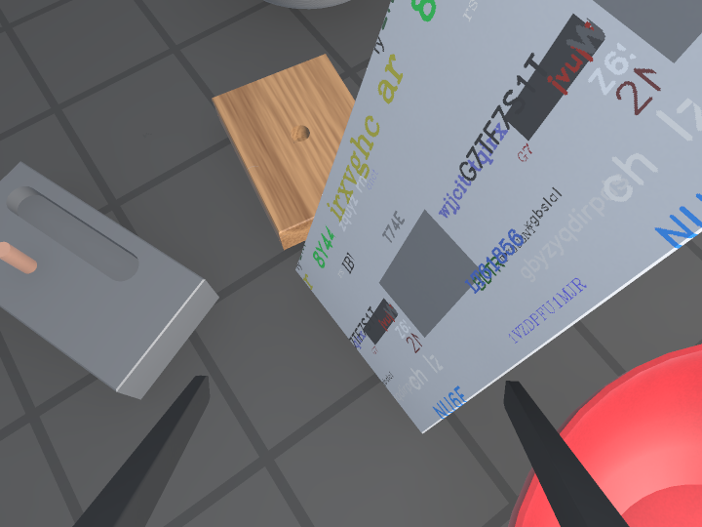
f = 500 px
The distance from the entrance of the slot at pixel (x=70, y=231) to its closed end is 0.006 m.
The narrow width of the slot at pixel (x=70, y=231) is 0.011 m.
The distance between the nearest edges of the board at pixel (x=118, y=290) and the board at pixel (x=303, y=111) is 0.030 m.
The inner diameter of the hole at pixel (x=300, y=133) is 0.008 m.
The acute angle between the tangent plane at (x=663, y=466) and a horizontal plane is 27°.
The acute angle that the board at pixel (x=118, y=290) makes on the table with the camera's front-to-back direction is 57°.
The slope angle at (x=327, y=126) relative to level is 0°.
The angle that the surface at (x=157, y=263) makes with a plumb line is 90°.
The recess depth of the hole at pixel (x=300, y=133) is 0.008 m.
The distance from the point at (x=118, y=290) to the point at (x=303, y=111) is 0.097 m.
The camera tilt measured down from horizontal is 68°.
